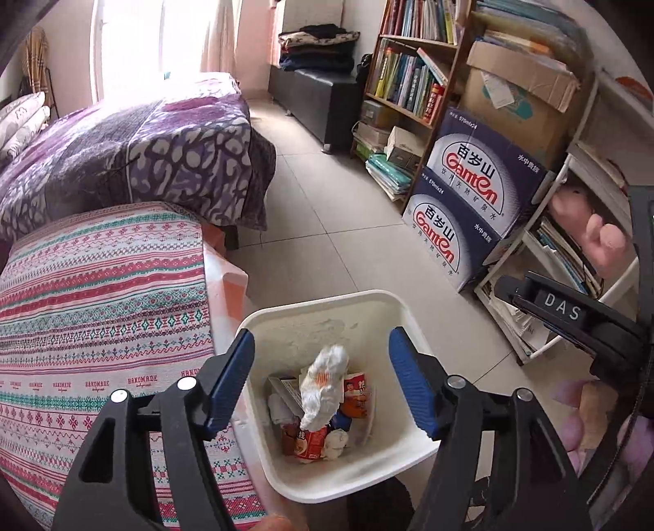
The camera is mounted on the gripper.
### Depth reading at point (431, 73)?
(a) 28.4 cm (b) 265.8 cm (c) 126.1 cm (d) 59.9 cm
d

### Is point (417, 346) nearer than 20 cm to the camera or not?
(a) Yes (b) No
b

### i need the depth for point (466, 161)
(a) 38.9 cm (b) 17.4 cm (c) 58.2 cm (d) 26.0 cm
c

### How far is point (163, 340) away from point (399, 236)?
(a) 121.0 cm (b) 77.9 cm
b

